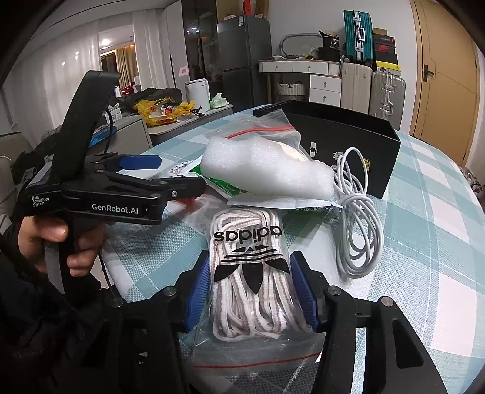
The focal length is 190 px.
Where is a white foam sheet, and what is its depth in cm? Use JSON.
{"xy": [255, 164], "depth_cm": 11.3}
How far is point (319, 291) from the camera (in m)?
0.075
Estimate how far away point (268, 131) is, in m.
0.127
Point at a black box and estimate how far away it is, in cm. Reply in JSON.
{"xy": [336, 129], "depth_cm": 15.8}
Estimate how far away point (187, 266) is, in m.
0.135
